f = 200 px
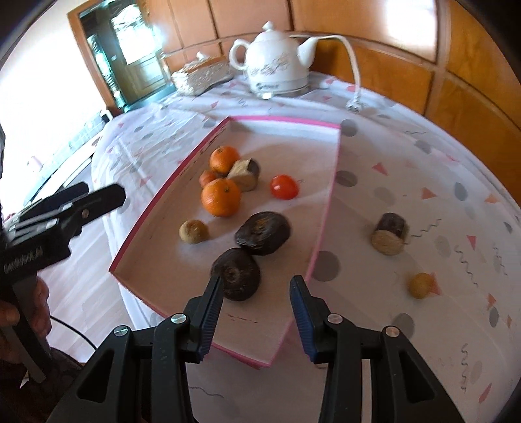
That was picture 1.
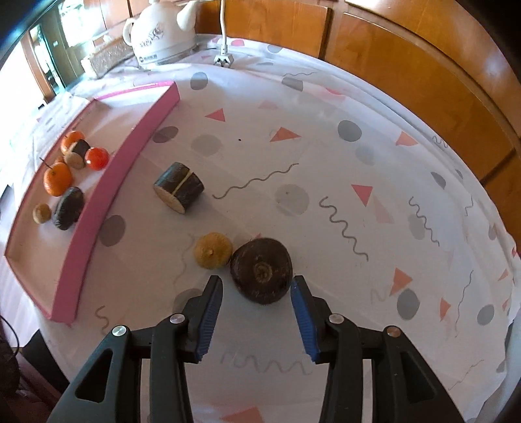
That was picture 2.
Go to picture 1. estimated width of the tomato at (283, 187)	30mm
